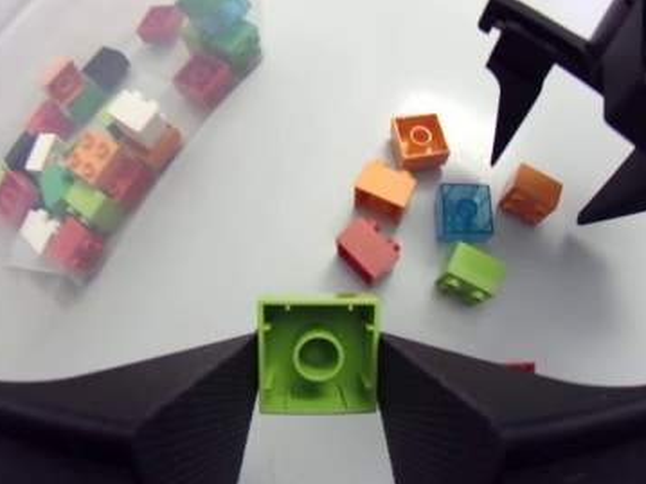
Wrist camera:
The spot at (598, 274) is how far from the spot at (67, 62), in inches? 13.1 inches
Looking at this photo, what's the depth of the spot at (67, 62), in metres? 0.138 metres
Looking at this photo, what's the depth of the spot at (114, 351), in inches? 9.5 inches
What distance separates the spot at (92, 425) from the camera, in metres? 0.036 metres
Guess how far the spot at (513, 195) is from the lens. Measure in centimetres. 23.2 centimetres
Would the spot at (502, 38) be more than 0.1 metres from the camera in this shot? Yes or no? yes
